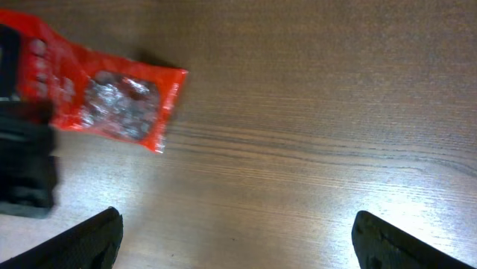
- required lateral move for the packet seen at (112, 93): left
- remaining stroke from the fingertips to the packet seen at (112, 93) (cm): 19
